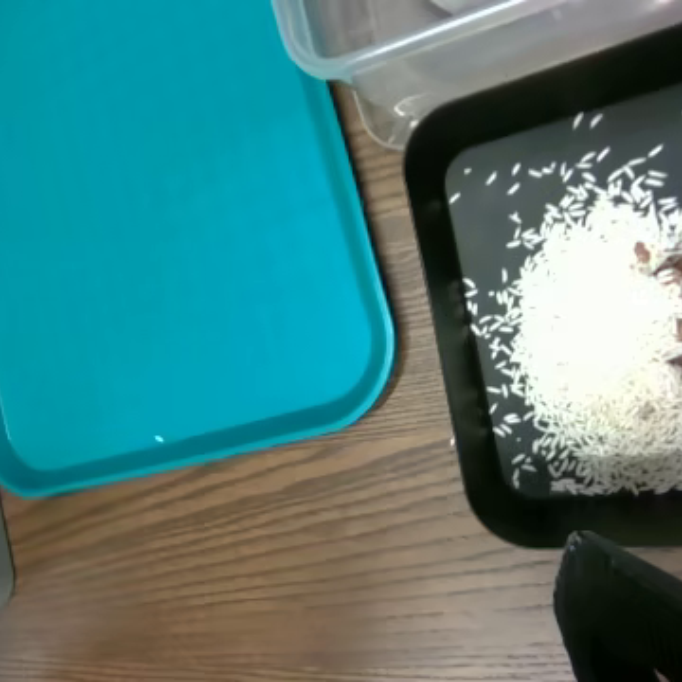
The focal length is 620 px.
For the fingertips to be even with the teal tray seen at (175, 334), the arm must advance 26.3 centimetres.
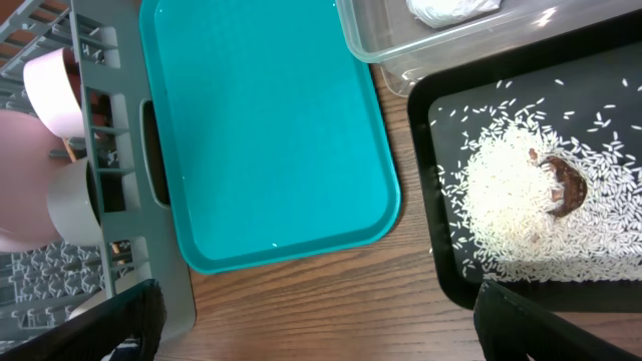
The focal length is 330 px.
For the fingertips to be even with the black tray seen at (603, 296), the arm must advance 10.5 centimetres.
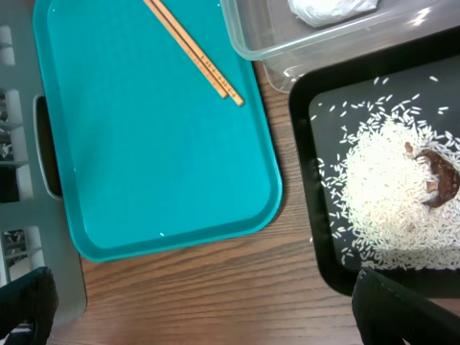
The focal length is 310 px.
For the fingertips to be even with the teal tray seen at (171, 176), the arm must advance 26.2 centimetres.
